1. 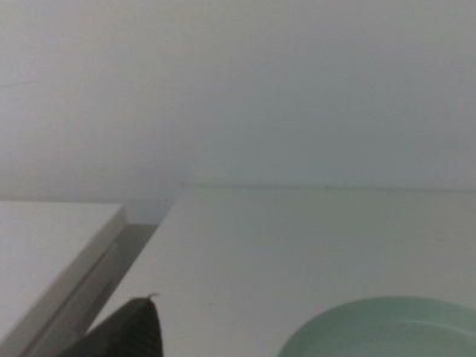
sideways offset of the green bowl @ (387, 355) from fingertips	5.2 centimeters right.
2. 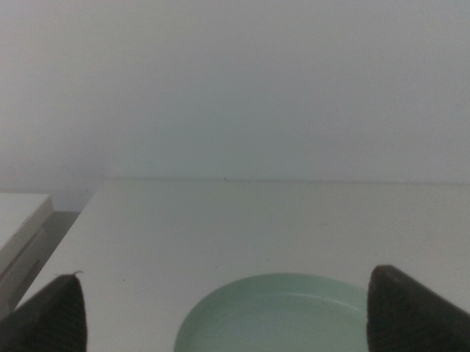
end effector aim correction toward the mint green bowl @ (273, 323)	4.8 centimeters right / 17.1 centimeters down.
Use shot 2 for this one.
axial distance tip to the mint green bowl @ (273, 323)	21.6 centimeters.
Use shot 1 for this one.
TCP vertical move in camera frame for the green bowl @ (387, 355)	Down.
